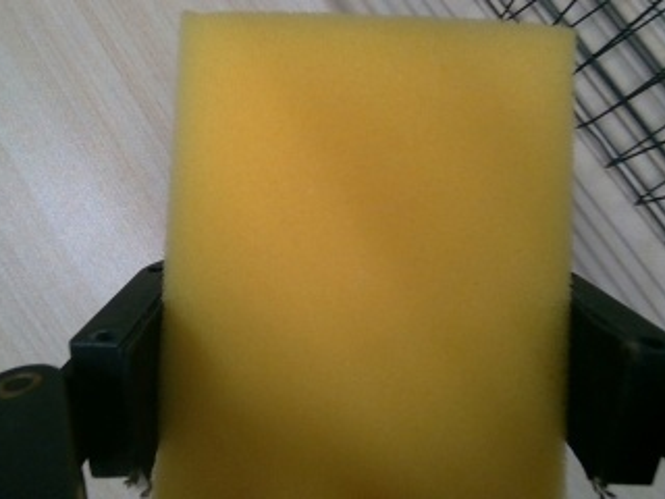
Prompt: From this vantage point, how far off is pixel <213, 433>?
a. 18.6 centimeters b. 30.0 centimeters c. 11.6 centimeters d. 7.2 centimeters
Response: d. 7.2 centimeters

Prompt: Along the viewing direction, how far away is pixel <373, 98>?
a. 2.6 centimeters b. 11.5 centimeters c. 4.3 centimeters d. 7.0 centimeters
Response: d. 7.0 centimeters

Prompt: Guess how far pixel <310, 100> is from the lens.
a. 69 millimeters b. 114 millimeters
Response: a. 69 millimeters

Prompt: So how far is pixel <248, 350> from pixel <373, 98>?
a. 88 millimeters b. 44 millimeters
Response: b. 44 millimeters

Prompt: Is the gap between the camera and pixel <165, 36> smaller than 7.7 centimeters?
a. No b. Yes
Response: a. No

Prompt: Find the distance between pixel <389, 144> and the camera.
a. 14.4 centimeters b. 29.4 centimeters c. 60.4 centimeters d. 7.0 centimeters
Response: d. 7.0 centimeters

